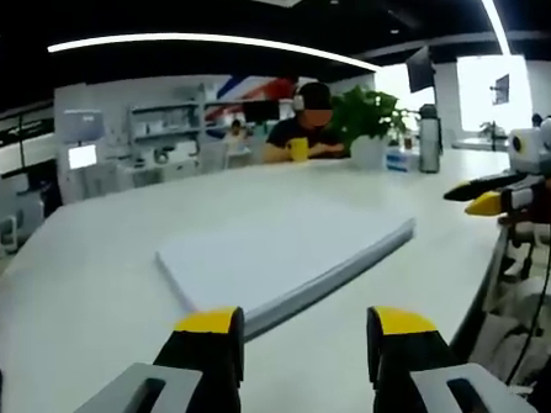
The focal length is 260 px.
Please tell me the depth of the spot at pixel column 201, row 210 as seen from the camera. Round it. Roughly 0.58 metres.
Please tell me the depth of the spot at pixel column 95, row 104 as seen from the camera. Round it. Roughly 3.90 metres.
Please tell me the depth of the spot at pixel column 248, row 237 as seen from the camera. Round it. Roughly 0.34 metres.
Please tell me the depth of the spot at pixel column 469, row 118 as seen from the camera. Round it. Roughly 3.81 metres.
